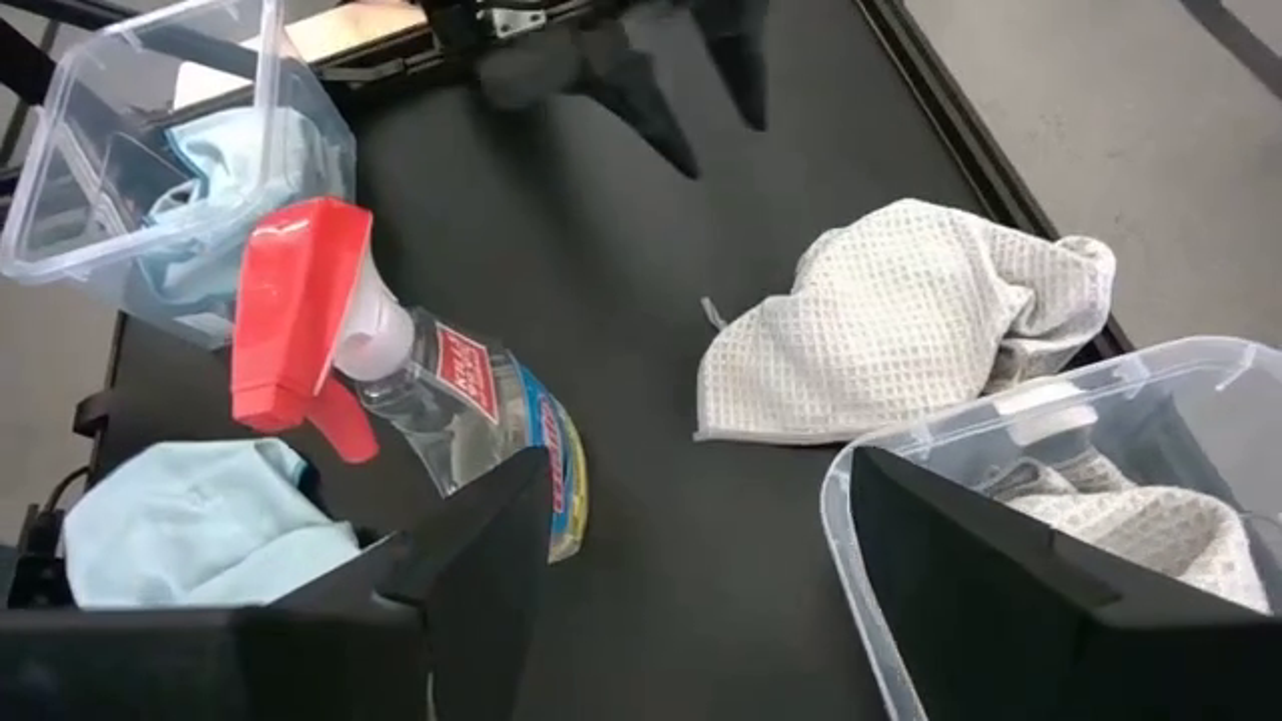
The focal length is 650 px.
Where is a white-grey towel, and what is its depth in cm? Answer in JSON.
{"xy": [942, 307], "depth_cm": 38.4}
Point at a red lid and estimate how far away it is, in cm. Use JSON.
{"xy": [305, 251], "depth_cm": 20.2}
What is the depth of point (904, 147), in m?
0.501
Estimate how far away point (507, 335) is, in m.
0.497
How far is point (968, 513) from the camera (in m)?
0.081
